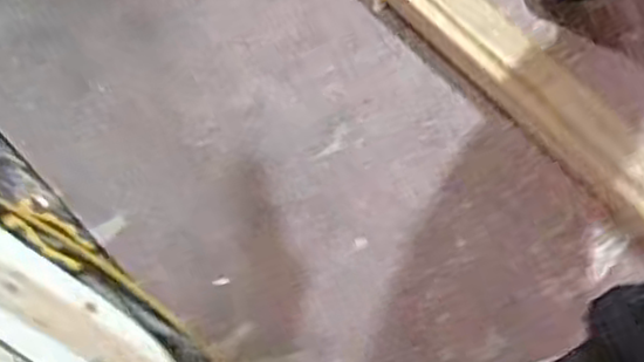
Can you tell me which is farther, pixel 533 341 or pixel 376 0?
pixel 376 0

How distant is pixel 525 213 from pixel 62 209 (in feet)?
1.819

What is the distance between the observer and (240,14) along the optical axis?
3.581ft

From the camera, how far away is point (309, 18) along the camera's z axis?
109.1 cm

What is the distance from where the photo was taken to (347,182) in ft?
3.386

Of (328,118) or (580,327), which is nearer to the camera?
(580,327)

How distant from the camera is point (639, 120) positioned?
1072 millimetres

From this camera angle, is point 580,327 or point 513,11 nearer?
point 580,327

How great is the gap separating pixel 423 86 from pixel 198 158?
294 millimetres

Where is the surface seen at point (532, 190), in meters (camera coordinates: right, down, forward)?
(0.250, 0.011, 1.026)

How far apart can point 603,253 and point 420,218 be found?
21.0 centimetres

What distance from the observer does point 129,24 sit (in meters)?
1.087

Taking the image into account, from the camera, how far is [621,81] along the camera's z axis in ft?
3.584

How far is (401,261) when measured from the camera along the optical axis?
1007 mm

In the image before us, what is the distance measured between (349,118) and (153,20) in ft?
0.940

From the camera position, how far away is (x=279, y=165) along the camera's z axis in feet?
3.395

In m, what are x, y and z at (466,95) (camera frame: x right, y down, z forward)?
(0.179, -0.106, 1.066)

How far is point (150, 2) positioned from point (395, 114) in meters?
0.350

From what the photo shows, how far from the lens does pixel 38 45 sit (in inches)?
42.79

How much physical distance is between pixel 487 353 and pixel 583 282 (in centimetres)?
13.6

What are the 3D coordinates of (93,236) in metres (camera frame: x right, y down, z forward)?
(-0.272, 0.065, 0.993)
